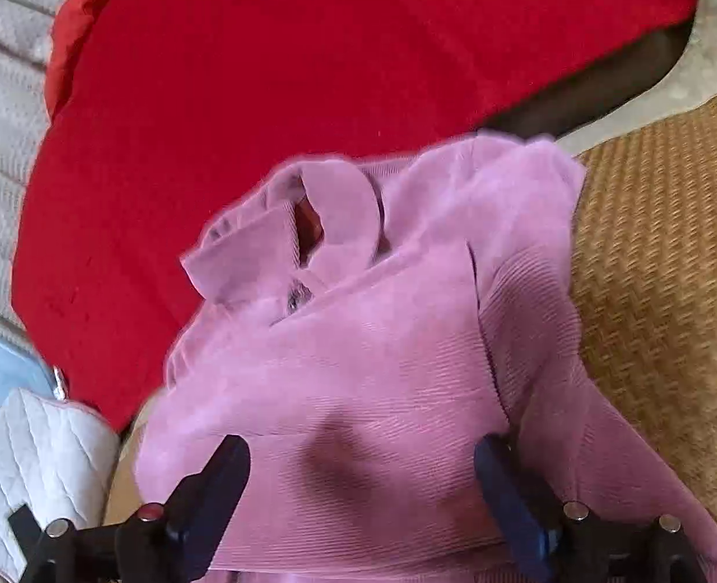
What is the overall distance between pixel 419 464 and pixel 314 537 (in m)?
0.050

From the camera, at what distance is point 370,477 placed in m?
0.125

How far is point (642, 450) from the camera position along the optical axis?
7.9cm

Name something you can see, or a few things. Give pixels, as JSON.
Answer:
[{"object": "mat", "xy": [702, 281]}, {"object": "jacket", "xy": [353, 339]}]

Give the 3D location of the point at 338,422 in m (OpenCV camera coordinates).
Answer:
(-0.009, 0.057, 0.148)

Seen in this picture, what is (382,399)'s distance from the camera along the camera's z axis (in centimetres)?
14.3

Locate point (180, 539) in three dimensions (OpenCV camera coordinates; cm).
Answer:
(-4.1, 5.4, 5.8)

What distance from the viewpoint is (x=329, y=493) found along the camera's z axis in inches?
4.95

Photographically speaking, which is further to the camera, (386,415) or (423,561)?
(386,415)

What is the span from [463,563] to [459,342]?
0.083m

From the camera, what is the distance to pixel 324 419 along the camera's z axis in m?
0.153

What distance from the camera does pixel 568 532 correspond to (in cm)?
5.6

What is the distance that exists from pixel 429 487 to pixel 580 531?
0.065m

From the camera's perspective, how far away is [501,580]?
0.265 feet

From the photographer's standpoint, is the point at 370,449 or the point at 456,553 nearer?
the point at 456,553

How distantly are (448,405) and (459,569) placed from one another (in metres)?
0.062

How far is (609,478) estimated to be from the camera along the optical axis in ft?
0.268

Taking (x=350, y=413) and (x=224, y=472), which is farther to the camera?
(x=350, y=413)
